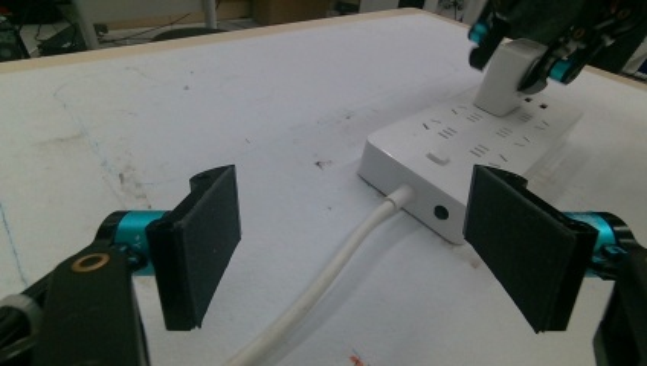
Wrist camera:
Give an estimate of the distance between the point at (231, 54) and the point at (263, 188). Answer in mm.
About 229 mm.

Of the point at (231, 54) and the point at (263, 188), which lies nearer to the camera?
The point at (263, 188).

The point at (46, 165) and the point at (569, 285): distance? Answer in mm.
About 266 mm.

